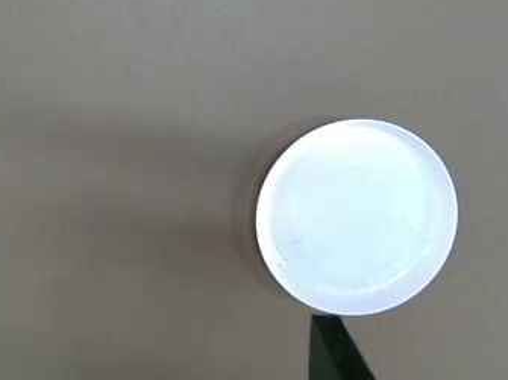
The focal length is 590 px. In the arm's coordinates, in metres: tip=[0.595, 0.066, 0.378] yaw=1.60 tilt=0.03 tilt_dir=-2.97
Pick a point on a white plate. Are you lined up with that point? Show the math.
White plate: pixel (355, 205)
Spot straight below the gripper: (169, 145)
Error right in the image ≈ 0.173 m
Error up in the image ≈ -0.058 m
Image right, in the arm's axes = (cos(yaw), sin(yaw)) = (cos(1.60), sin(1.60)) = (-0.029, 1.000)
Image up, in the arm's axes = (-sin(yaw), cos(yaw)) = (-1.000, -0.029)
Move = error right × image right + error up × image up = 0.173 × (-0.029, 1.000) + (-0.058) × (-1.000, -0.029) = (0.053, 0.175) m
Target = tip + move = (0.595, 0.066) + (0.053, 0.175) = (0.648, 0.241) m
Length of the move = √(0.053² + 0.175²) = 0.183 m
Lined up (within 0.02 m)? 0.183 ≥ 0.02, so no
